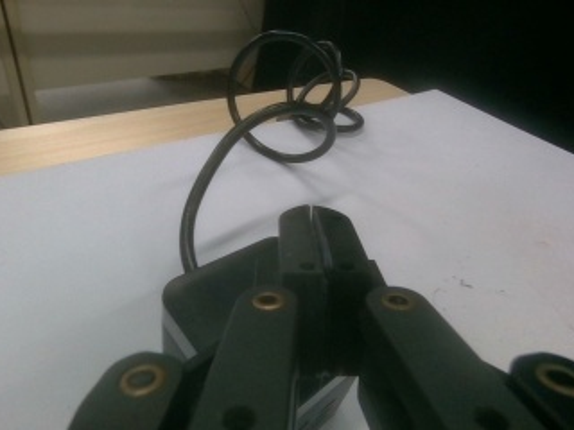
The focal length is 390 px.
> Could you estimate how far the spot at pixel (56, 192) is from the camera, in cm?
About 23.7 cm.
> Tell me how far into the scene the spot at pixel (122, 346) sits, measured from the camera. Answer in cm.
It's about 17.1 cm away.
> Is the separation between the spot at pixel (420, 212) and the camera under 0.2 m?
no
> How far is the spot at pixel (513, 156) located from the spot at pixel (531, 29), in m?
About 0.395 m.
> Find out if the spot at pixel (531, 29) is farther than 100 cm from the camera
no
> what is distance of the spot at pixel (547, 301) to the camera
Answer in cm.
About 25.2 cm from the camera.
